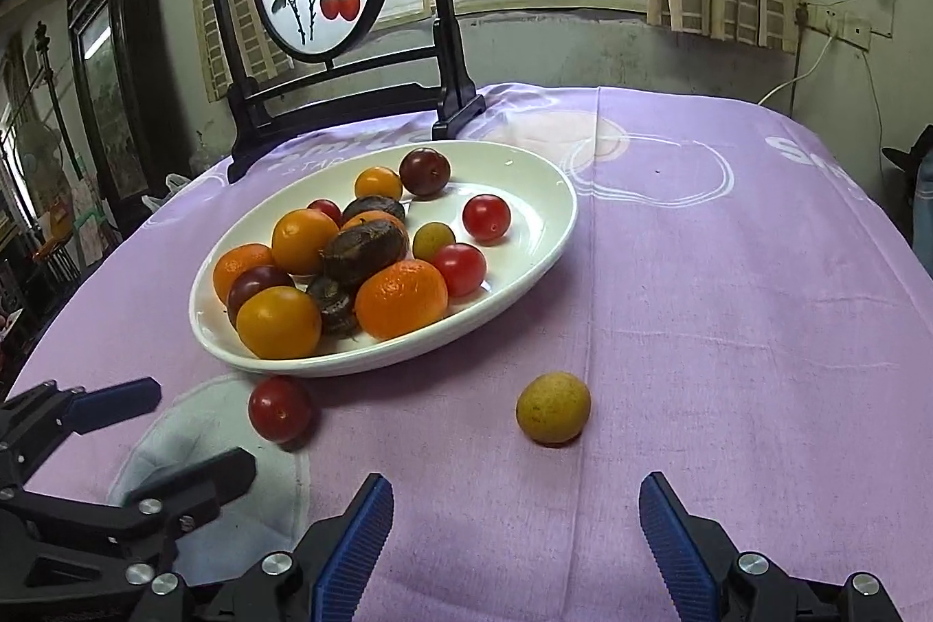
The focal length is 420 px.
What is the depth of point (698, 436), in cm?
15.6
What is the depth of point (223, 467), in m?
0.114
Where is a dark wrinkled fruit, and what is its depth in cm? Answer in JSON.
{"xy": [368, 247], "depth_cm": 17.7}
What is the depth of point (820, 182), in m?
0.289
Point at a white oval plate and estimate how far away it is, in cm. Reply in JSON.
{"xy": [536, 188], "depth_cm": 26.8}
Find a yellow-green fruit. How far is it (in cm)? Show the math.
Location: (555, 405)
Opposite edges: (536, 442), (570, 373)
Size in pixels = sqrt((570 - 536)^2 + (442 - 373)^2) = 77 px
True size: about 2.9 cm
Depth = focal length * true size / size in pixels = 420 * 2.9 / 77 = 15.8 cm
